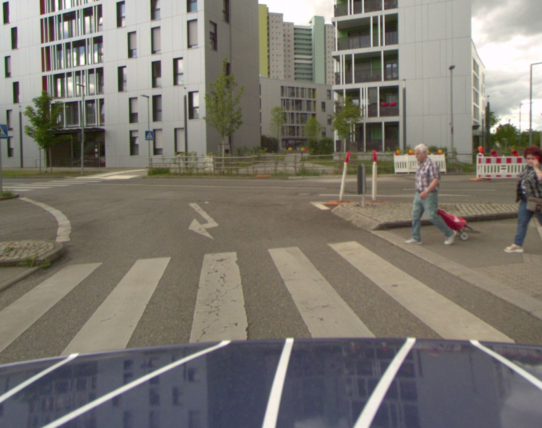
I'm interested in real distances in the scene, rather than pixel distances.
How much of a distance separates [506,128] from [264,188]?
224 ft

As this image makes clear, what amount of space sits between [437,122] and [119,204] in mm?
22801

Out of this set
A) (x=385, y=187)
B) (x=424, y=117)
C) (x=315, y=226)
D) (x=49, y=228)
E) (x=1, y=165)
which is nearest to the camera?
(x=315, y=226)

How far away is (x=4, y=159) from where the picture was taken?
39.5 meters

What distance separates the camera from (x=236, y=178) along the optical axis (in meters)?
19.7

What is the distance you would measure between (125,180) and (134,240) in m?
15.8

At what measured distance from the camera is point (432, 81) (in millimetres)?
25221

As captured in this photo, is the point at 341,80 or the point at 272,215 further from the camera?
the point at 341,80

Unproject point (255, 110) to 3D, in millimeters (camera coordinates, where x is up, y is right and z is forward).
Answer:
(10025, -1420, 33708)

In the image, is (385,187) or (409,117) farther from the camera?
(409,117)

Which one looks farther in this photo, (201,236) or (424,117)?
(424,117)

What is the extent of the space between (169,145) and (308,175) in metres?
14.9

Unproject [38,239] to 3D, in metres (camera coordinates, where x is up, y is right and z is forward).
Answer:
(-0.48, -4.93, 8.12)

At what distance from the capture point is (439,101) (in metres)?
25.3

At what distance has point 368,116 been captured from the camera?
2756cm

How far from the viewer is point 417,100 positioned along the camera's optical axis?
25880mm

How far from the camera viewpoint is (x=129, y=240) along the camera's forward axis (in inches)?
302

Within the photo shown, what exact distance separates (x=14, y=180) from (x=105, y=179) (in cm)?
735

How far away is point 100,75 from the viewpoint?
1292 inches

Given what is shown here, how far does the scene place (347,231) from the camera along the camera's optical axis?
7708mm

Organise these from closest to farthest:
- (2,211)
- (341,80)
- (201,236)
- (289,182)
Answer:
(201,236), (2,211), (289,182), (341,80)

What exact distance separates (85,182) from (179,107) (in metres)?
10.0

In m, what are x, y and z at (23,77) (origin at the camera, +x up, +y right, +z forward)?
(13.96, -25.27, 36.46)
